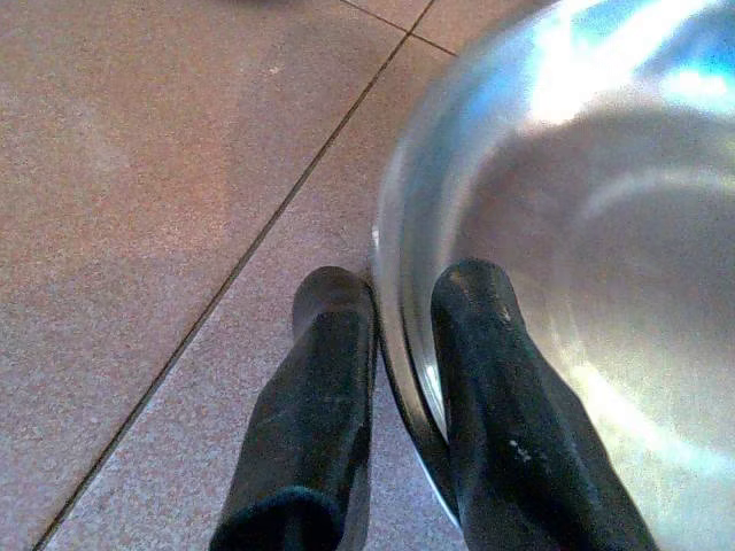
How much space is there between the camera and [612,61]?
5.44 inches

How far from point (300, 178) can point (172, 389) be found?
0.07 metres

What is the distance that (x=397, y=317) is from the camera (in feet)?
0.35

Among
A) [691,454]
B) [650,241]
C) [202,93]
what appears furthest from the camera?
[202,93]

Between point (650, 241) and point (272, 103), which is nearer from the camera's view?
point (650, 241)

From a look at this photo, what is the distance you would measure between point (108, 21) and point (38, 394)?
0.13 m

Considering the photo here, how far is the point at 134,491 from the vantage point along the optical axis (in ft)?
0.30

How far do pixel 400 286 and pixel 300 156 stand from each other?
2.43 inches

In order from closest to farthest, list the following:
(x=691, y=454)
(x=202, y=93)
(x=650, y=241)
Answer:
(x=691, y=454) → (x=650, y=241) → (x=202, y=93)

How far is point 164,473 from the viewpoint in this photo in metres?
0.09

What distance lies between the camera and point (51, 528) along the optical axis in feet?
0.28

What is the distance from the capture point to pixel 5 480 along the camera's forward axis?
8.6cm

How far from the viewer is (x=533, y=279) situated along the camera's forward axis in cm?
12.0

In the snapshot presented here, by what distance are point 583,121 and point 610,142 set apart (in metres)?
0.01

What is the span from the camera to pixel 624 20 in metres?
0.13

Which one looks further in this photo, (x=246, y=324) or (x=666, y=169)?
(x=666, y=169)

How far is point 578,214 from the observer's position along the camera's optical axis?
0.13 m

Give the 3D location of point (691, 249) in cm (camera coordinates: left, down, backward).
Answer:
(-9.1, -0.8, -13.0)

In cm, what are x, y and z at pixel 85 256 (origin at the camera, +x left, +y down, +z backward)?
(7.0, -0.5, -11.3)

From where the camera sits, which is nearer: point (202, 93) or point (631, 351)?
point (631, 351)

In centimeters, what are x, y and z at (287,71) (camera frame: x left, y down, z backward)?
(3.1, -7.6, -17.0)

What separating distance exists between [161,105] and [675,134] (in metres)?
0.16

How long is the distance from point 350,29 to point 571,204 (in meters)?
0.12
